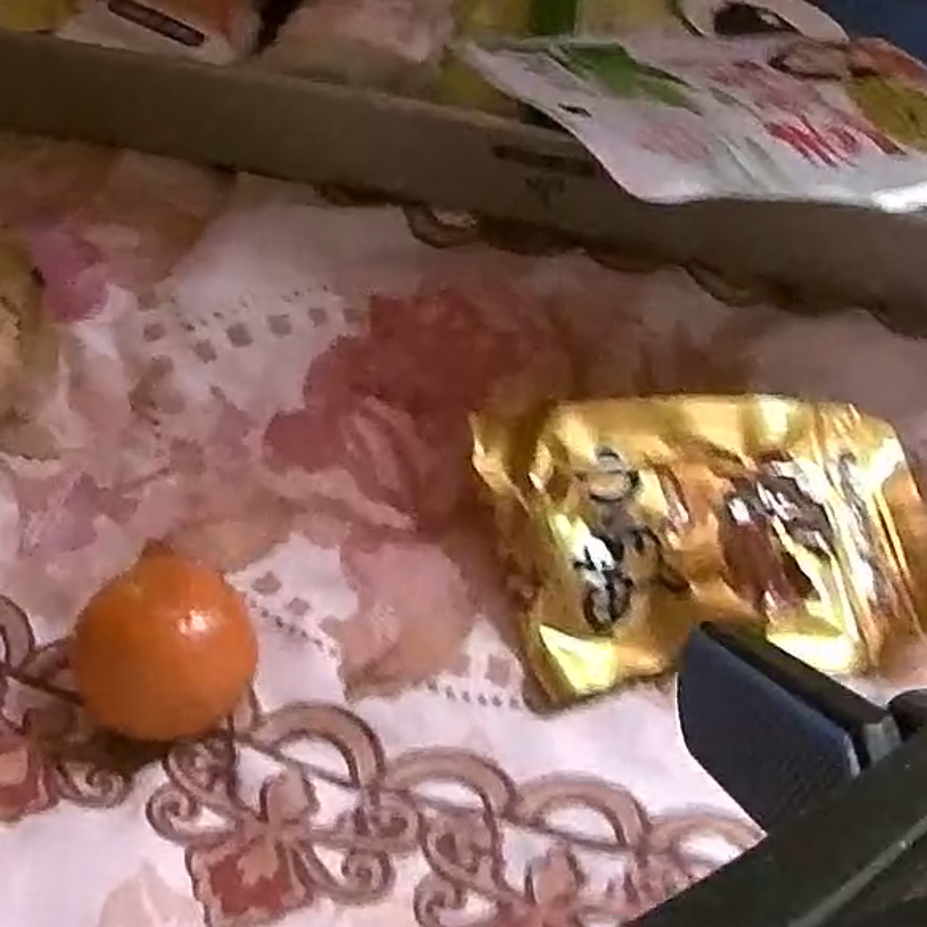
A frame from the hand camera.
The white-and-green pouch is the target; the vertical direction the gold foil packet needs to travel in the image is up.
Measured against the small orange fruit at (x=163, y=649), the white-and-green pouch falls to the right in the image.
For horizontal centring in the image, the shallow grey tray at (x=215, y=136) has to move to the right.
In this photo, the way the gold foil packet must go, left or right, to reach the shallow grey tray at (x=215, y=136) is left.
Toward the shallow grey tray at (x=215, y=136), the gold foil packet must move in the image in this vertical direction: up.
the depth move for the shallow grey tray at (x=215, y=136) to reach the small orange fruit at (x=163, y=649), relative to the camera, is closer
